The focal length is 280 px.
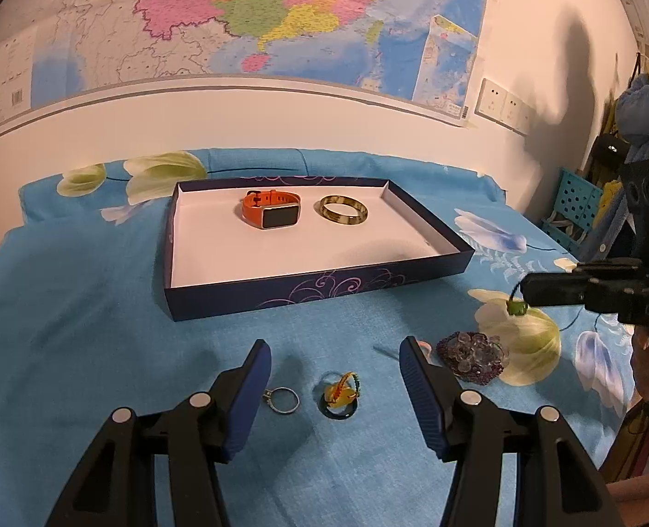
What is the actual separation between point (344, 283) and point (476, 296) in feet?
0.49

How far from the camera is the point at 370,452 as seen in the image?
0.434 feet

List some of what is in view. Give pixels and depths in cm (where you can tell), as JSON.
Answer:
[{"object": "white floor", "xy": [301, 252], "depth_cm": 27.2}, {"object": "orange-strapped watch", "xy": [271, 209], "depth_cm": 28.1}, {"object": "mottled gold bangle", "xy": [345, 210]}, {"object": "small green bead", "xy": [516, 307]}, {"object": "thin silver ring", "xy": [282, 399]}]

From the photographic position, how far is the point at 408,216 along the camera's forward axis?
0.37 m

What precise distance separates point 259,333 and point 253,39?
369 millimetres

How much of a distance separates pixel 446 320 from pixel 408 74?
412 mm

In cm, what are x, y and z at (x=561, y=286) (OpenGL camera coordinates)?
(14.4, -1.3, -12.8)

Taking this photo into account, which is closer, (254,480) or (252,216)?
(254,480)

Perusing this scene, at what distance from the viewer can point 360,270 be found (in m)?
0.22

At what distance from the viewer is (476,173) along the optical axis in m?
0.58

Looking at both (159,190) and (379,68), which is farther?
(379,68)

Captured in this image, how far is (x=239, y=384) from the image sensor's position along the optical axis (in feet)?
0.28

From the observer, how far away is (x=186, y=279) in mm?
214

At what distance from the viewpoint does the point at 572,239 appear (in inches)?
28.84

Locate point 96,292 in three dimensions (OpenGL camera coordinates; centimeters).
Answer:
(-19.0, -2.2, -17.9)

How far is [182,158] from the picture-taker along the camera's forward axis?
341 mm

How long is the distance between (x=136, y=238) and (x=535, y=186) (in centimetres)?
103.0

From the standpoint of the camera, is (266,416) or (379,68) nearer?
(266,416)
